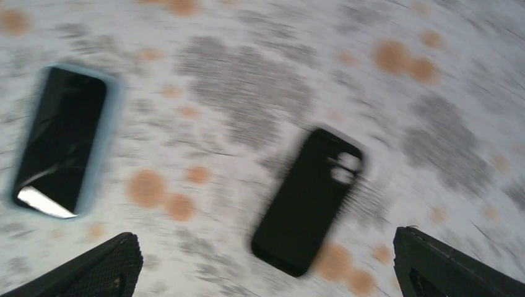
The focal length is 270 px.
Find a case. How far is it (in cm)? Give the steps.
Pixel: (306, 201)
Edges: (275, 267), (346, 135)
Apparent size = √((346 − 275)² + (267 − 135)²) = 150 px
Real size ≈ 16.2 cm
Distance from the camera = focal length × real size / apparent size = 270 × 16.2 / 150 = 29.2 cm
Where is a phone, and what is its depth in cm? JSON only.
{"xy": [62, 142], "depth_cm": 26.2}
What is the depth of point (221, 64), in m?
0.287
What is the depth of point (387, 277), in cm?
29.4
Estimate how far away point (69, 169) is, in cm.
26.2
